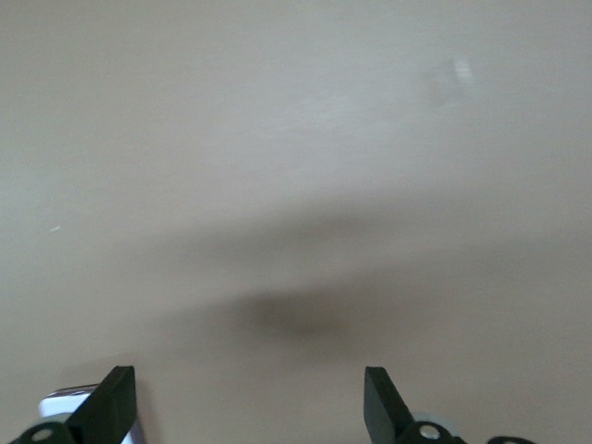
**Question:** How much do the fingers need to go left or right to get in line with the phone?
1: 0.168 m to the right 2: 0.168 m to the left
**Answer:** 2: 0.168 m to the left

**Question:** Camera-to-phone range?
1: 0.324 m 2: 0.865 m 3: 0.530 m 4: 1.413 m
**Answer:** 1: 0.324 m

